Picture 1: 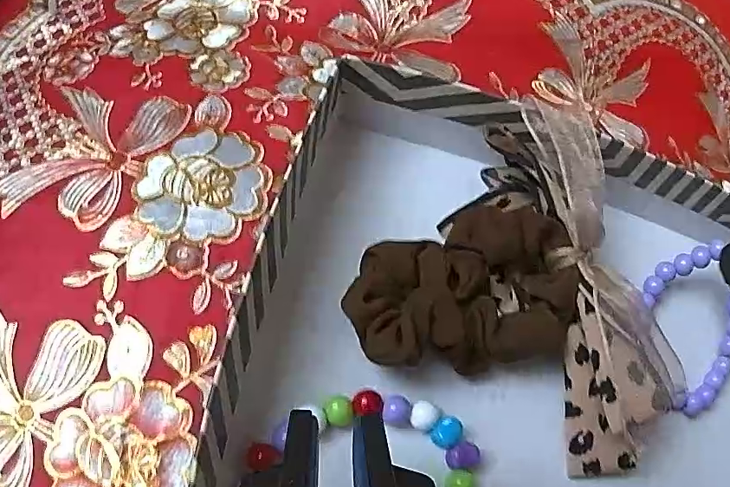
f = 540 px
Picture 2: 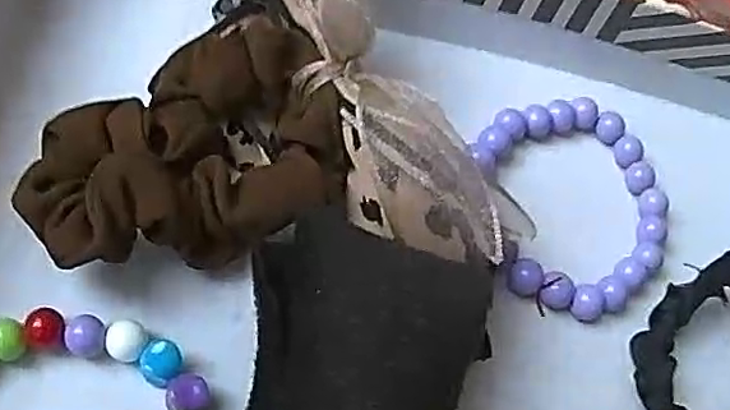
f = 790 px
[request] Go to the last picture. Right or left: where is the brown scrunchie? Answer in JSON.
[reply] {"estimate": "left"}
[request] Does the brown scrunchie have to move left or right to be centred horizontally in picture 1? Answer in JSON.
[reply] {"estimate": "left"}
